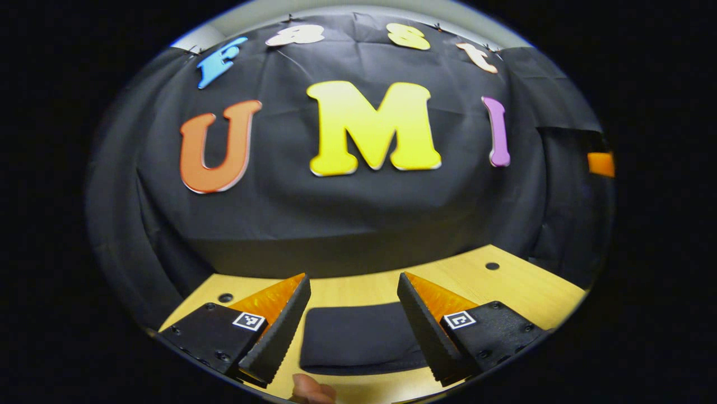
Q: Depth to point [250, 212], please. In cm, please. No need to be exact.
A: 41 centimeters
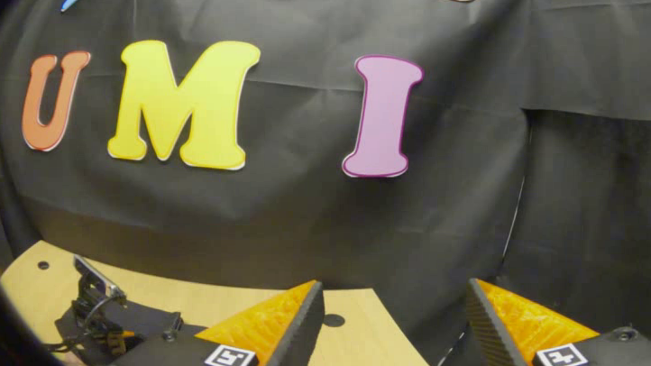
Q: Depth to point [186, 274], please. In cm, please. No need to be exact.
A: 67 centimeters
